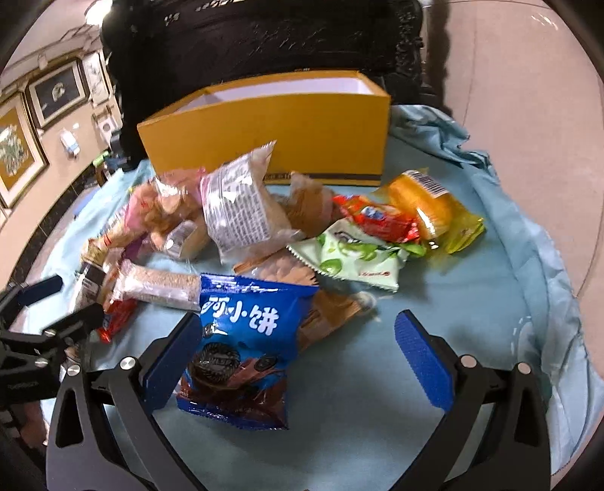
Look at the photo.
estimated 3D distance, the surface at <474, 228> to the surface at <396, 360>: 0.18 metres
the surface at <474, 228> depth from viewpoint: 0.21 metres
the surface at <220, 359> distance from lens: 0.13 metres
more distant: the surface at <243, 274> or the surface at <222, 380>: The surface at <243, 274>
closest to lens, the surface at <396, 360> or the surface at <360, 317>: The surface at <396, 360>
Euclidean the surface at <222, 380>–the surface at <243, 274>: 0.10 metres
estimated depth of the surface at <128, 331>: 0.17 metres
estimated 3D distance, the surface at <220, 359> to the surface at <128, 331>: 0.13 metres
